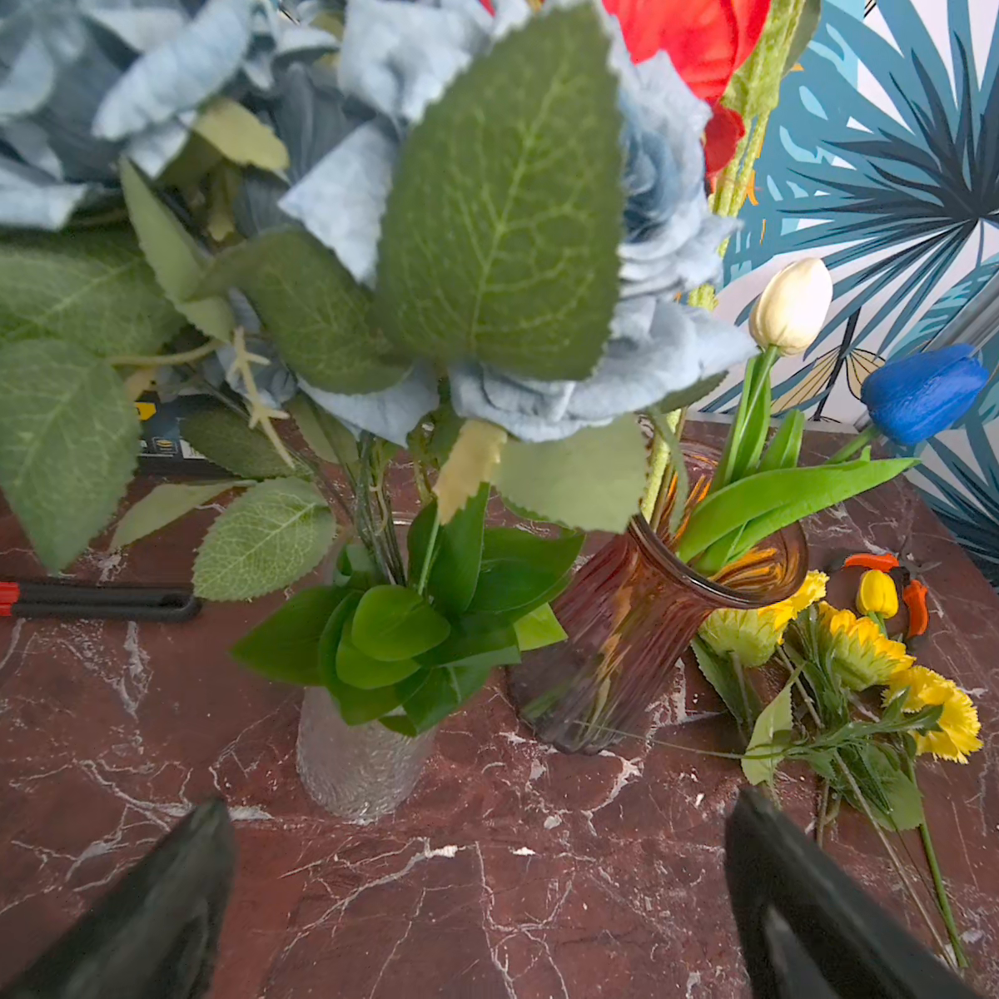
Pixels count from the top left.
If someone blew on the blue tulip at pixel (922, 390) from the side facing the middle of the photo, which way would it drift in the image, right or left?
right
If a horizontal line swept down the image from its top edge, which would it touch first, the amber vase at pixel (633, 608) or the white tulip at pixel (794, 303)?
the white tulip
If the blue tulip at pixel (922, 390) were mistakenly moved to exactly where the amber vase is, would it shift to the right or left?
left
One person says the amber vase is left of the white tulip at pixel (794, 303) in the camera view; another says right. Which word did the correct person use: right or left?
left
